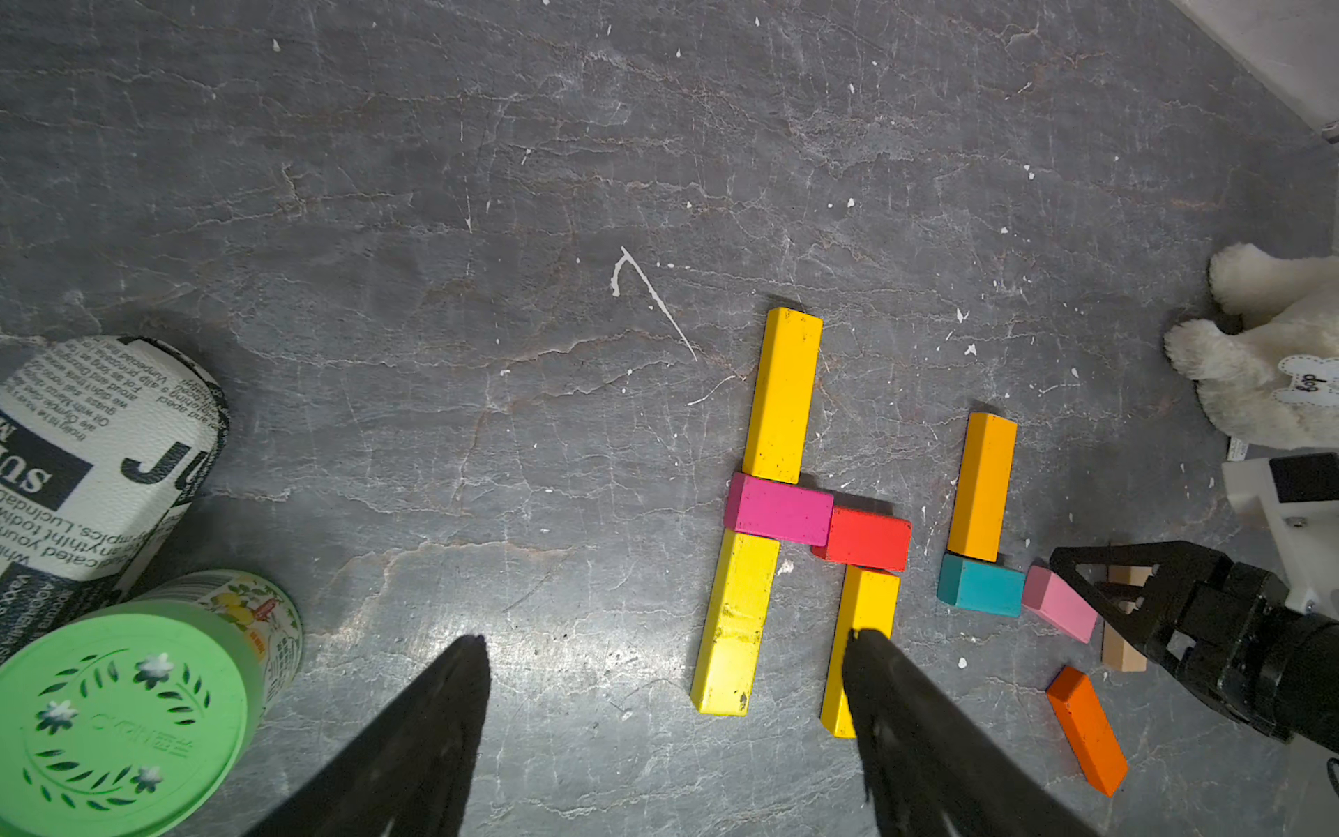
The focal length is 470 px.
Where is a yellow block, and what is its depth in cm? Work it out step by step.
Pixel: (987, 455)
Edge pixels: (971, 557), (994, 415)
Span in the image = sqrt((994 - 971)**2 + (557 - 415)**2) = 144 px
Physical span ~ 9.0 cm
Depth = focal length * physical span / span in the image = 470 * 9.0 / 144 = 29.4 cm
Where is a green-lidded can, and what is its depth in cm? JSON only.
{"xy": [137, 695], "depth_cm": 14.5}
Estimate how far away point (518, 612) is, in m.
0.229
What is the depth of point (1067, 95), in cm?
36.7
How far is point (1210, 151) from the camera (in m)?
0.429
